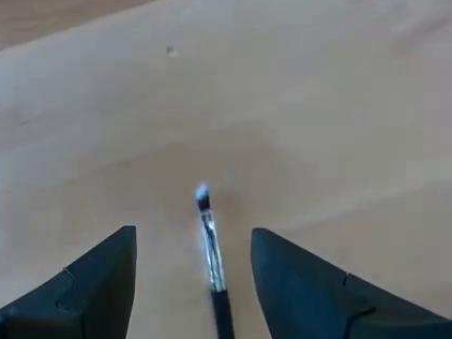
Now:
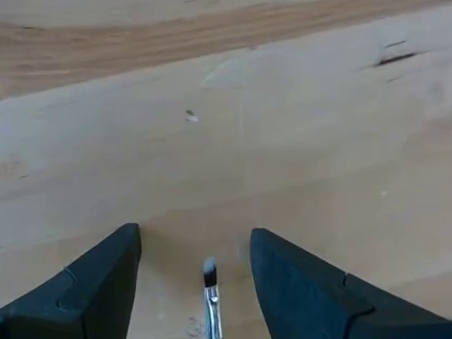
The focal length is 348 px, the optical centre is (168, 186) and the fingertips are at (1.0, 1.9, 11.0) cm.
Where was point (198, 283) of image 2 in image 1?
[193, 209]
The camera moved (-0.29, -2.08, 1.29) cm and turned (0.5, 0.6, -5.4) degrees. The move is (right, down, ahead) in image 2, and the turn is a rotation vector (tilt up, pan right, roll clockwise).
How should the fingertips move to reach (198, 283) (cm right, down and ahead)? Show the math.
Match in image 1: (193, 209)
Lens distortion: small
With the camera's turn undone = (193, 209) rotated by (-0.5, -0.6, 5.4) degrees = (187, 214)
Disparity in y = 214 − 283 = -69 px
Pixels from centre = 214 − 186 = 28 px
Depth = (focal length × move down − pixels from centre × move ahead) ÷ disparity = (348 × (-2.08) − 28 × 1.29) ÷ (-69) = (-723.84 − 36.12) ÷ (-69) = -759.96 ÷ (-69) = 11.0 cm
Right of the camera = (x − centre x) × depth ÷ focal length = (198 − 168) × 11.0 ÷ 348 = 0.9 cm
Down from the camera = (y − centre y) × depth ÷ focal length = (283 − 186) × 11.0 ÷ 348 = 3.1 cm
Offset = (right, down, depth) − fingertips = (0.9, 3.1, 11.0) − (1.0, 1.9, 11.0) = (-0.1, 1.2, 0.0) cm
Between the fingers? maybe
